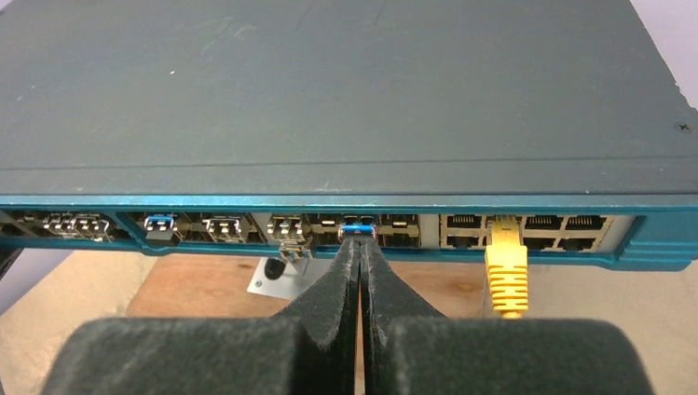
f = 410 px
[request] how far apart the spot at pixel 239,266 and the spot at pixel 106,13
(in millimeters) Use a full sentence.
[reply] The straight-line distance between the spot at pixel 239,266 and the spot at pixel 106,13 is 316 millimeters.
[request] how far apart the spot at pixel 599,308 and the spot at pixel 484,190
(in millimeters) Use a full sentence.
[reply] The straight-line distance between the spot at pixel 599,308 and the spot at pixel 484,190 is 317 millimeters.
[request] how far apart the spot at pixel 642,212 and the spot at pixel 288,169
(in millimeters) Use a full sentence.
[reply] The straight-line distance between the spot at pixel 642,212 and the spot at pixel 288,169 is 121 millimeters.
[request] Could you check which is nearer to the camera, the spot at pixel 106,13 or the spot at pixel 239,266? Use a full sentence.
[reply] In the depth comparison of the spot at pixel 106,13 and the spot at pixel 239,266, the closer one is the spot at pixel 106,13.
